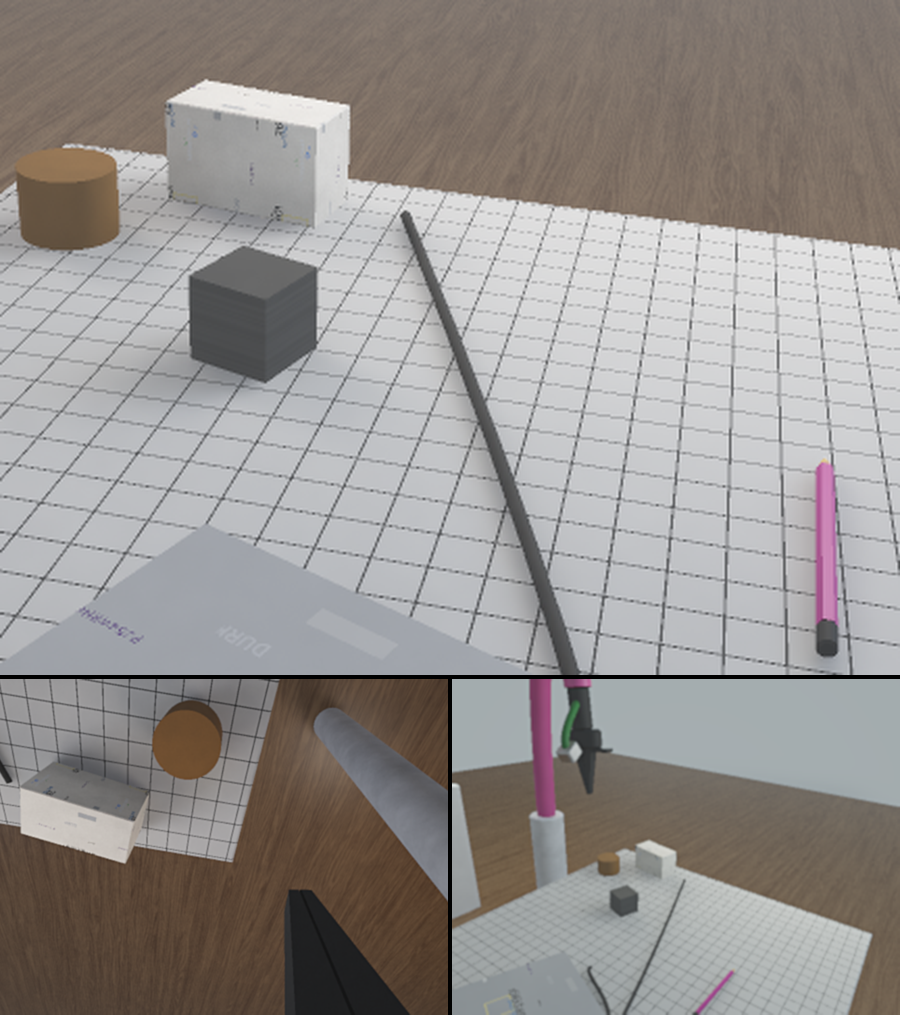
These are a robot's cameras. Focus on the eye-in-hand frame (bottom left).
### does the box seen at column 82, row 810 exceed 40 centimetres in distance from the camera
no

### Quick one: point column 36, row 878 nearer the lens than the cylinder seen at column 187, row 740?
no

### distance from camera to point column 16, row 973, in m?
It's about 1.766 metres away.

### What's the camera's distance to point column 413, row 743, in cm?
100.7 centimetres.

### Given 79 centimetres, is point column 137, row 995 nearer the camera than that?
no

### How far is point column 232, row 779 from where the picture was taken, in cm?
Roughly 26.3 centimetres from the viewpoint.

